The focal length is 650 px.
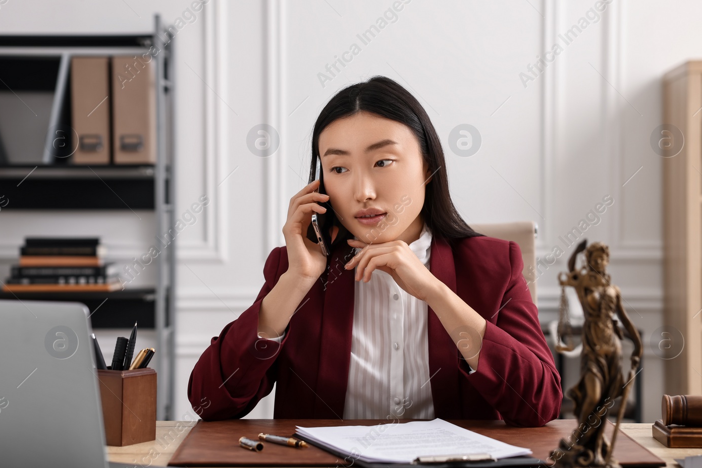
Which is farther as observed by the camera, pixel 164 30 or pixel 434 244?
pixel 164 30

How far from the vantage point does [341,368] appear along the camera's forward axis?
4.44ft

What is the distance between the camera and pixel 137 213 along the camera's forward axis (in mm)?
2946

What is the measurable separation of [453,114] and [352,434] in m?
2.10

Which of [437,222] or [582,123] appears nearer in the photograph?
[437,222]

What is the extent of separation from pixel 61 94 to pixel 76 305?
2257mm

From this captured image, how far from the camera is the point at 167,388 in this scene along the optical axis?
2.88m

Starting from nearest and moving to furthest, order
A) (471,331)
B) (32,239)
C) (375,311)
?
(471,331)
(375,311)
(32,239)

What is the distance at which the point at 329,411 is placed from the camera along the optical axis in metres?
1.36

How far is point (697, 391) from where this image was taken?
8.51 ft

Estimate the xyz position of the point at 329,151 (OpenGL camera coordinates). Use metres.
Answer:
(-0.04, 0.17, -1.34)

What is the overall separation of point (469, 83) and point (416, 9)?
0.41 metres

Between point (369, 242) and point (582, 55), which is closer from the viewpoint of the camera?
point (369, 242)

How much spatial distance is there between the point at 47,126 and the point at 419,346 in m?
2.27

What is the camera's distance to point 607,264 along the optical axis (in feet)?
2.53

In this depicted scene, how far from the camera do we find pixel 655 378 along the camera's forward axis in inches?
114

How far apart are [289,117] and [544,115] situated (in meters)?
1.15

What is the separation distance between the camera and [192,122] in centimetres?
295

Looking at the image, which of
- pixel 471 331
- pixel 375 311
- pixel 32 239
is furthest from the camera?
pixel 32 239

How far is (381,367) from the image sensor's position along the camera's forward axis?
1.39m

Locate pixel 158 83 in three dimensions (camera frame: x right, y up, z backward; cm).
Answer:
(-79, 62, -269)

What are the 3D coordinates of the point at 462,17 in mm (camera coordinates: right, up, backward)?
(500, 967, -2889)

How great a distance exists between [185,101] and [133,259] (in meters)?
0.75
